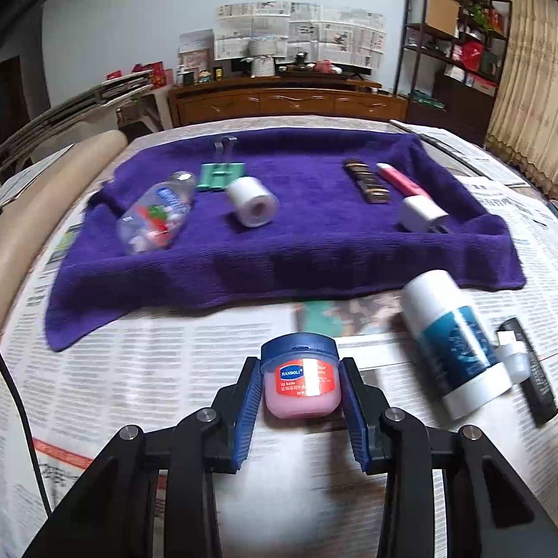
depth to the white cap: 4.5 in
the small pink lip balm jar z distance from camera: 4.2 in
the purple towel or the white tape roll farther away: The white tape roll
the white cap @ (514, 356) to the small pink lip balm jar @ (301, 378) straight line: 4.9 in
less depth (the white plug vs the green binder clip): The white plug
